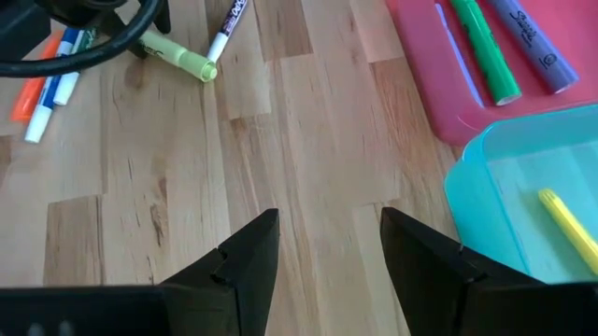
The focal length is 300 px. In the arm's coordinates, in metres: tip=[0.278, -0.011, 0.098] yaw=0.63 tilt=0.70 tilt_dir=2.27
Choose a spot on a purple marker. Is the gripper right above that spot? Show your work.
Purple marker: pixel (553, 66)
Spot straight below the gripper: (328, 246)
Error right in the picture: about 0.180 m
Error up in the picture: about 0.136 m
Picture right, in the arm's axes = (cos(yaw), sin(yaw)) = (cos(0.63), sin(0.63)) = (0.808, 0.589)
Picture up, in the arm's axes = (-sin(yaw), cos(yaw)) = (-0.589, 0.808)
Move = error right * picture right + error up * picture up = 0.180 * (0.808, 0.589) + 0.136 * (-0.589, 0.808) = (0.065, 0.216) m
New position = tip + move = (0.278, -0.011) + (0.065, 0.216) = (0.343, 0.205) m
Length of the move = sqrt(0.065^2 + 0.216^2) = 0.226 m
Lined up (within 0.02 m)? 0.226 >= 0.02, so no
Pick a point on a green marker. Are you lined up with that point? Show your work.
Green marker: pixel (499, 77)
Spot straight below the gripper: (328, 246)
Error right in the picture: about 0.136 m
Error up in the picture: about 0.126 m
Picture right, in the arm's axes = (cos(yaw), sin(yaw)) = (cos(0.63), sin(0.63)) = (0.808, 0.589)
Picture up, in the arm's axes = (-sin(yaw), cos(yaw)) = (-0.589, 0.808)
Move = error right * picture right + error up * picture up = 0.136 * (0.808, 0.589) + 0.126 * (-0.589, 0.808) = (0.036, 0.182) m
New position = tip + move = (0.278, -0.011) + (0.036, 0.182) = (0.314, 0.171) m
Length of the move = sqrt(0.036^2 + 0.182^2) = 0.186 m
Lined up (within 0.02 m)? 0.186 >= 0.02, so no
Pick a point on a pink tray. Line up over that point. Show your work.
Pink tray: pixel (565, 18)
Spot straight below the gripper: (328, 246)
Error right in the picture: about 0.216 m
Error up in the picture: about 0.199 m
Picture right, in the arm's axes = (cos(yaw), sin(yaw)) = (cos(0.63), sin(0.63)) = (0.808, 0.589)
Picture up, in the arm's axes = (-sin(yaw), cos(yaw)) = (-0.589, 0.808)
Move = error right * picture right + error up * picture up = 0.216 * (0.808, 0.589) + 0.199 * (-0.589, 0.808) = (0.057, 0.288) m
New position = tip + move = (0.278, -0.011) + (0.057, 0.288) = (0.335, 0.277) m
Length of the move = sqrt(0.057^2 + 0.288^2) = 0.294 m
Lined up before the move (within 0.02 m)? 0.294 >= 0.02, so no
